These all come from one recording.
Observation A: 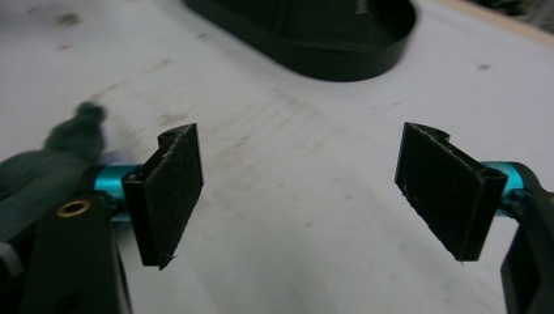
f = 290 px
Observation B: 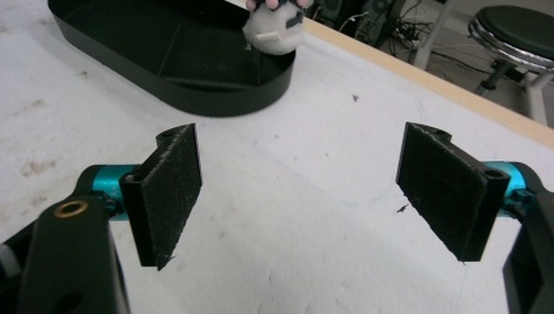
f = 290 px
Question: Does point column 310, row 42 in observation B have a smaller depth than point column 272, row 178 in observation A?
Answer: Nope.

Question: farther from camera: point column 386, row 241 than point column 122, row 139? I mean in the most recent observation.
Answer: Nope.

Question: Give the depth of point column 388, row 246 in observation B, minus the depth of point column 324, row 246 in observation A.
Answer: 1.3 inches.

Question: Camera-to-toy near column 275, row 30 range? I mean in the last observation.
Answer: About 10.1 inches.

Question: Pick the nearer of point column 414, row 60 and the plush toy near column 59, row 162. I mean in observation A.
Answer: The plush toy near column 59, row 162.

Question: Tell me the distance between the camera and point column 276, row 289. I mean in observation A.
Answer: About 6.0 inches.

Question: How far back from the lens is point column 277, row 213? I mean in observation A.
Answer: About 7.0 inches.

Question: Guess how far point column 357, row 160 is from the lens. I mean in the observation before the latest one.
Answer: About 7.9 inches.

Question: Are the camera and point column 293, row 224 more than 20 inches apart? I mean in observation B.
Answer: Nope.

